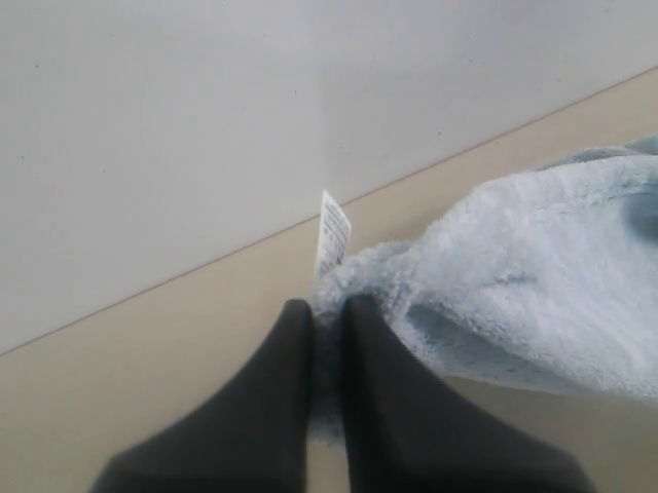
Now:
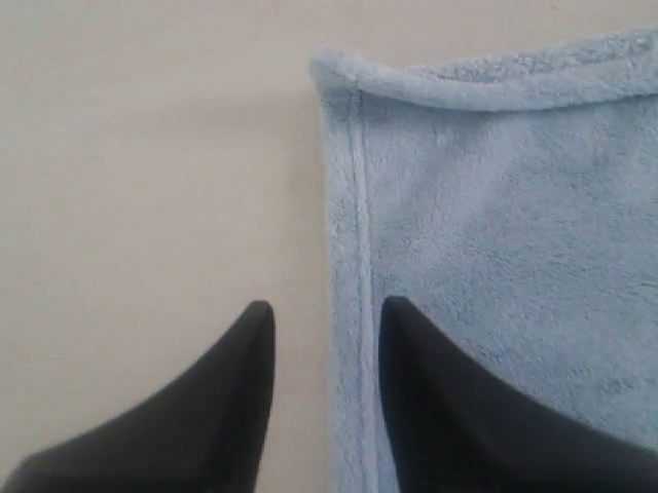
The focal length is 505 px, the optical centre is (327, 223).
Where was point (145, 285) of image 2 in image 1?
out of view
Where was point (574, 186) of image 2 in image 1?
hidden
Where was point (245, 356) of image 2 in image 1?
on the gripper
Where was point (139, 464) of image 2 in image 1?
on the gripper
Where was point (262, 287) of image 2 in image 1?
out of view
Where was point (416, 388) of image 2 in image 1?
on the gripper
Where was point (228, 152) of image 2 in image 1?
hidden
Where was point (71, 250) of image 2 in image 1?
out of view
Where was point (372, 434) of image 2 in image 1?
out of view
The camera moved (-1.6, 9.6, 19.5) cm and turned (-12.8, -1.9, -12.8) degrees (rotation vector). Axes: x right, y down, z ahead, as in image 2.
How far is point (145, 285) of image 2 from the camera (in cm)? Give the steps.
In image 1: out of view, so can't triangulate
Estimated depth ~ 29.8 cm
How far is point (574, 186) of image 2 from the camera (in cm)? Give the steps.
In image 1: hidden, so can't triangulate
Estimated depth ~ 23.8 cm
